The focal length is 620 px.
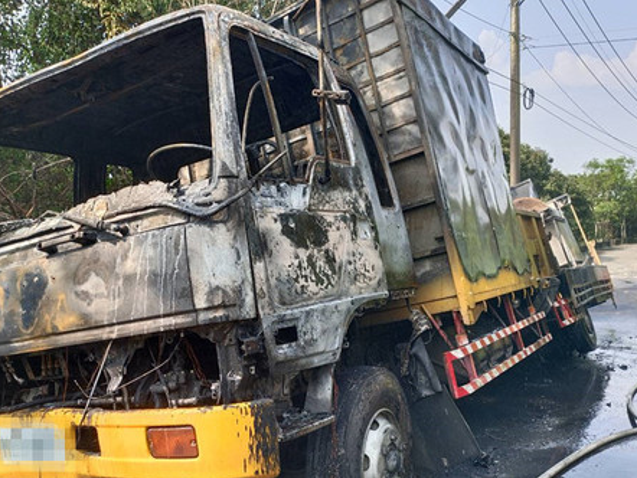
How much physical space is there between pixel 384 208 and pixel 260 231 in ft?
4.55

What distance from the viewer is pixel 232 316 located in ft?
7.41

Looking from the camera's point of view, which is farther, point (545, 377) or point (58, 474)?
point (545, 377)

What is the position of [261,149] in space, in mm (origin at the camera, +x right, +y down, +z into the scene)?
(-312, -490, 3384)

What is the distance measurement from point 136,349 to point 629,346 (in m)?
8.67

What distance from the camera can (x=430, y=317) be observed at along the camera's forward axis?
391 cm

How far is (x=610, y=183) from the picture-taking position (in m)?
47.0

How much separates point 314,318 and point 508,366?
279 centimetres

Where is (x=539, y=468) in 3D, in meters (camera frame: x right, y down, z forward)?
(1.50, 1.56, 4.17)

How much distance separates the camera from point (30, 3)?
296 inches

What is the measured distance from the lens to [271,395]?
246cm

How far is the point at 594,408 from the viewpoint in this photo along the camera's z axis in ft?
18.9

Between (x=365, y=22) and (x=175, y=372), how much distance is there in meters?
2.95

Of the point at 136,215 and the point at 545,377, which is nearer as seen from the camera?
the point at 136,215

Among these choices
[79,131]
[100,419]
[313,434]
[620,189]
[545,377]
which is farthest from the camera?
[620,189]

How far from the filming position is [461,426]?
13.0ft

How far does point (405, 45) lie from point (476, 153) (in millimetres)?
1317

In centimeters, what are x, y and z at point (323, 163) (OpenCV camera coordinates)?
(2, -38, 311)

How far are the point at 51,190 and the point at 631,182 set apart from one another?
48686 mm

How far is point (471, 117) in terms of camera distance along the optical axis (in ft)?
17.2

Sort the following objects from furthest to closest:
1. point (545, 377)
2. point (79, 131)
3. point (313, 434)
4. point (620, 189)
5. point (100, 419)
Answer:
point (620, 189), point (545, 377), point (79, 131), point (313, 434), point (100, 419)

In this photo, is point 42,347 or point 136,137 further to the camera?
point 136,137

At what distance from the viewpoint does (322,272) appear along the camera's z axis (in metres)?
2.85
